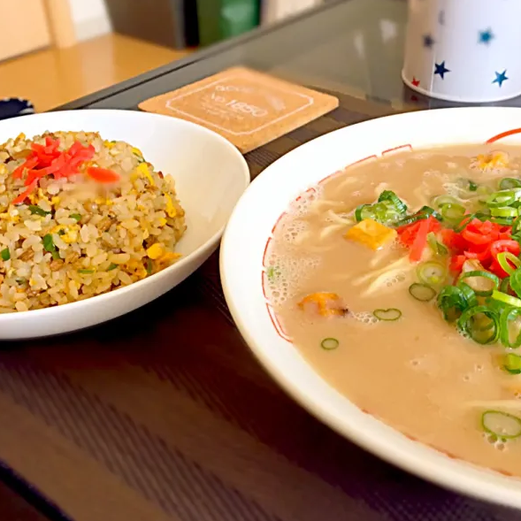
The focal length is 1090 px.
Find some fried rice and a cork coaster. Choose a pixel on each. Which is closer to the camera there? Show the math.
Fried rice: at (36, 225), depth ≈ 49.7 cm
Cork coaster: at (244, 105), depth ≈ 64.9 cm
Comparison: 49.7 < 64.9
Closer: fried rice
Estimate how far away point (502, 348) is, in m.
0.460
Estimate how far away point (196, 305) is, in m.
0.505
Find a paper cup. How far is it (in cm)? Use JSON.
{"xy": [475, 12], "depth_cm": 62.6}
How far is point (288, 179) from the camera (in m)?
0.531
